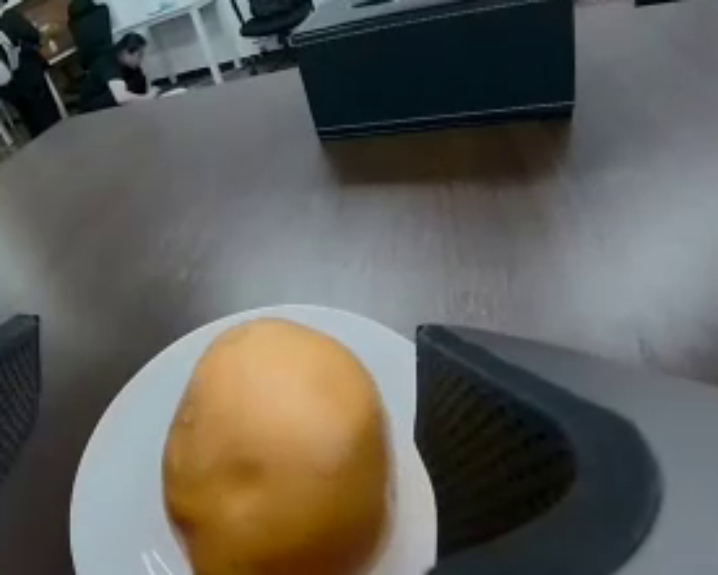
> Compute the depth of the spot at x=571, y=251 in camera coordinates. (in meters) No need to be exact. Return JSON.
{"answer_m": 0.22}
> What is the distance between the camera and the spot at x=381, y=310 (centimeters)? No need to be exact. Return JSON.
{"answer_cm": 22}
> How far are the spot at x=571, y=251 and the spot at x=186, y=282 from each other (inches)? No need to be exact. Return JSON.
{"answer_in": 9}
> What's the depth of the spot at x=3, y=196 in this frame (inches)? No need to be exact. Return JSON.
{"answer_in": 16}
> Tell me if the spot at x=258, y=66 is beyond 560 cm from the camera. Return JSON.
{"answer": false}
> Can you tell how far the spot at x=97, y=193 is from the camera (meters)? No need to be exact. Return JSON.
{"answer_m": 0.36}
